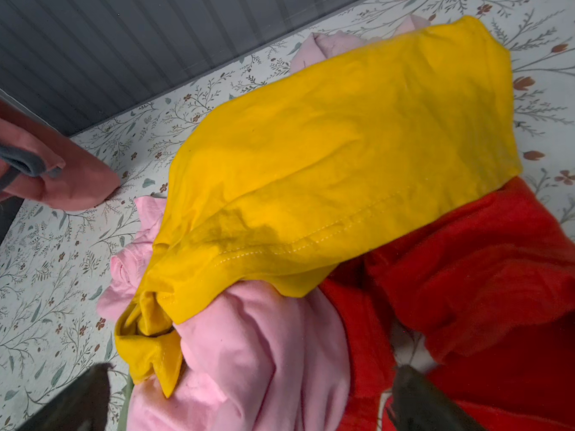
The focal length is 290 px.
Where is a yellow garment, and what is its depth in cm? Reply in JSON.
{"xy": [338, 157], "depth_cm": 16.8}
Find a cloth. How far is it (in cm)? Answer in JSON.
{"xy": [525, 318], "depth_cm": 12.2}
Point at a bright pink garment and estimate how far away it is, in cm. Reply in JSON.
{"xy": [247, 418], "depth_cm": 13.3}
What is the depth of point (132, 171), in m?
0.521
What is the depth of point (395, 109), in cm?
16.6
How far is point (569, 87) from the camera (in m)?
0.235
